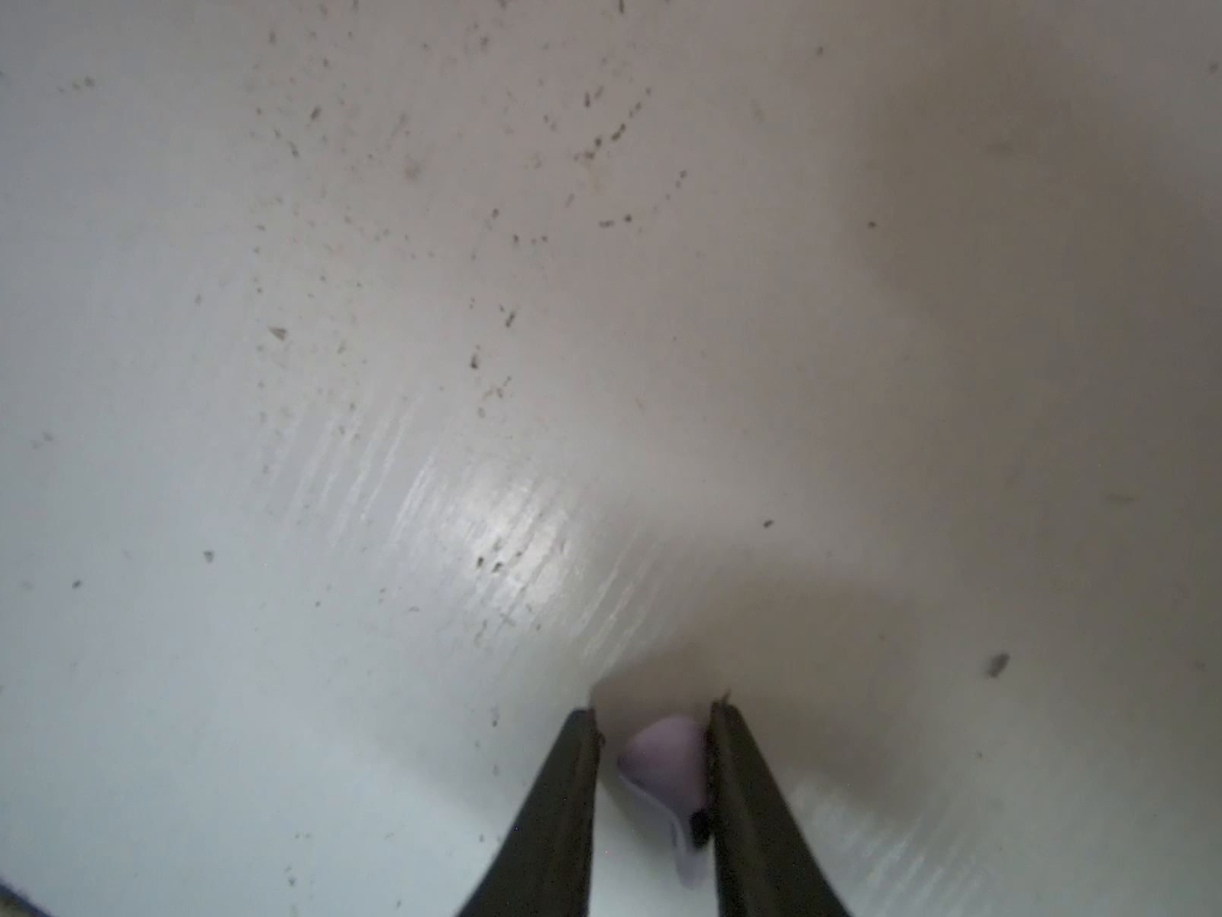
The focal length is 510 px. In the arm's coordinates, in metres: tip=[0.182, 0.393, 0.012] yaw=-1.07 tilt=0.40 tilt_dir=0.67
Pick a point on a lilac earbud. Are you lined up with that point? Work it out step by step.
Lilac earbud: pixel (661, 759)
Spot straight below the gripper: (646, 738)
Offset right in the picture ≈ 0.003 m
Offset up in the picture ≈ -0.003 m
Picture right, in the arm's axes = (cos(yaw), sin(yaw)) = (cos(-1.07), sin(-1.07)) = (0.480, -0.877)
Picture up, in the arm's axes = (-sin(yaw), cos(yaw)) = (0.877, 0.480)
Move = offset right × picture right + offset up × picture up = 0.003 × (0.480, -0.877) + (-0.003) × (0.877, 0.480) = (-0.001, -0.004) m
Target = tip + move = (0.182, 0.393) + (-0.001, -0.004) = (0.181, 0.389) m
Distance to move = √((-0.001)² + (-0.004)²) = 0.004 m
Lined up (within 0.02 m)? 0.004 < 0.02, so yes
